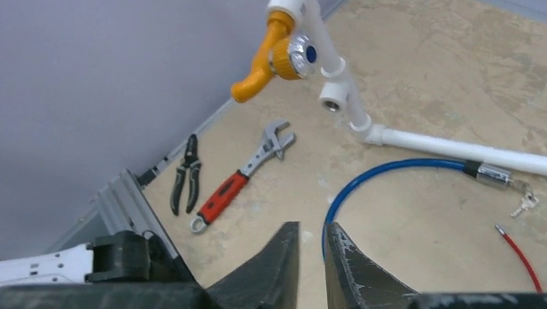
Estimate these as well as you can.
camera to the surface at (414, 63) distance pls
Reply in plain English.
The picture puts the surface at (414, 63) at a depth of 666 millimetres.
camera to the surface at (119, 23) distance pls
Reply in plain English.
The picture puts the surface at (119, 23) at a depth of 681 millimetres.
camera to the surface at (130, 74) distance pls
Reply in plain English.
The picture puts the surface at (130, 74) at a depth of 737 millimetres.
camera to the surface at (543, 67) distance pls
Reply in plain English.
The picture puts the surface at (543, 67) at a depth of 554 millimetres.
